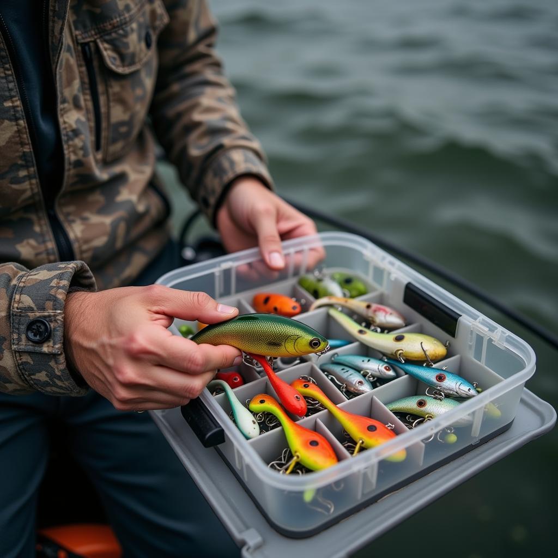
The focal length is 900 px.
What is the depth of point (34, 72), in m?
0.802
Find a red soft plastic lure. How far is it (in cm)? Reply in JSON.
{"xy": [282, 389], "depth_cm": 75.1}
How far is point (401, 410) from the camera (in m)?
0.767
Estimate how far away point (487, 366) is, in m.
0.804
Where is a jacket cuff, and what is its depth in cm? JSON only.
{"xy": [46, 326], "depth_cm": 73.5}
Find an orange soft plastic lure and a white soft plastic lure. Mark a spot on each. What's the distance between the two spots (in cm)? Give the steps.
Orange soft plastic lure: at (352, 420), depth ≈ 73.1 cm
White soft plastic lure: at (365, 310), depth ≈ 86.6 cm
Offset across the image ≈ 8.8 cm
Depth offset = 86.6 - 73.1 = 13.5 cm
Distance = sqrt(offset across the image^2 + depth offset^2) = sqrt(8.8^2 + 13.5^2) = 16.1 cm
